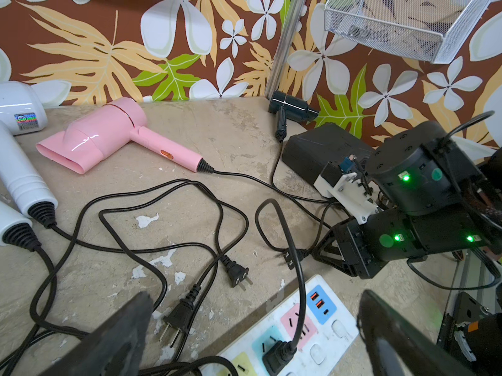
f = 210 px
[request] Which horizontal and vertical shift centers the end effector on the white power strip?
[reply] In the wrist camera view, aligning the jaws with the white power strip takes a move of 8.8 cm right and 17.1 cm down.
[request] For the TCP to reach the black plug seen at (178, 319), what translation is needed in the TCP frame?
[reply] The TCP reaches the black plug seen at (178, 319) after a tool-frame translation of 8.4 cm left, 13.4 cm down and 7.8 cm forward.
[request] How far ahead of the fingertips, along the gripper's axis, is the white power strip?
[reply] Counting only the direction the gripper points, the white power strip is ahead of the jaw tips by 8.6 cm.
